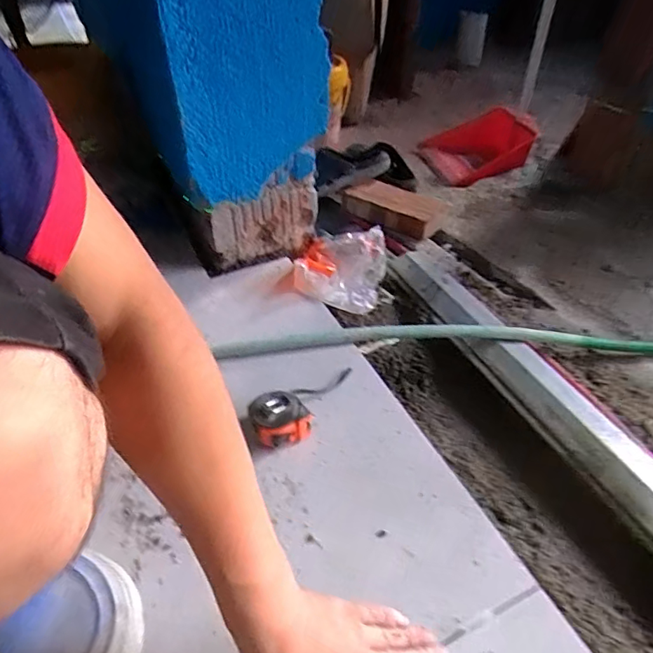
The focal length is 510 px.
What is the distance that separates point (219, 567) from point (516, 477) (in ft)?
1.486

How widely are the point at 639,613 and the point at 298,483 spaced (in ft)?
1.261

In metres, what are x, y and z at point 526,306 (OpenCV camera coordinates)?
(0.362, -0.036, 0.918)

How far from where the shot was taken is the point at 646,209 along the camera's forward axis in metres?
1.156

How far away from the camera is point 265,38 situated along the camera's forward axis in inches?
25.50

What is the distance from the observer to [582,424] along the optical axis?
646mm

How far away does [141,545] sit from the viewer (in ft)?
1.668

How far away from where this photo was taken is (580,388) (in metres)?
0.739

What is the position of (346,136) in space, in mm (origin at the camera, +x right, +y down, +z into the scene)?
(58, -553, 1483)

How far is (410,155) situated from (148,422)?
4.253 feet

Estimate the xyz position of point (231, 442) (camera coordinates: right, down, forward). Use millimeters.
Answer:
(-60, 74, 323)

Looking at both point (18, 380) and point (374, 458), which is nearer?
point (18, 380)

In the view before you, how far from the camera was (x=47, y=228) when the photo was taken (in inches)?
8.65

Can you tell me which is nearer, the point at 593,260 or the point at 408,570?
the point at 408,570

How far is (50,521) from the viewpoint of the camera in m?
0.159

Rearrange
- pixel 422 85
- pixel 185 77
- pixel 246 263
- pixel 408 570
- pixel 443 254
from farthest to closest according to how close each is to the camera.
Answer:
pixel 422 85, pixel 443 254, pixel 246 263, pixel 185 77, pixel 408 570

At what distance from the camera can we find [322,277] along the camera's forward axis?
0.851m

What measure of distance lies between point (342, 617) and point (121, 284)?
30.1 centimetres

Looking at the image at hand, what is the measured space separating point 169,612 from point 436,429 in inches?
15.88

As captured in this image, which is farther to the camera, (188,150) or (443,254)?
(443,254)

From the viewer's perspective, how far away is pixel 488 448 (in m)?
0.681

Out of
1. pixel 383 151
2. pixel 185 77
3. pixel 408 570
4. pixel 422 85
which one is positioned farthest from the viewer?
pixel 422 85

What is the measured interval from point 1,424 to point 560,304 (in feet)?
3.053
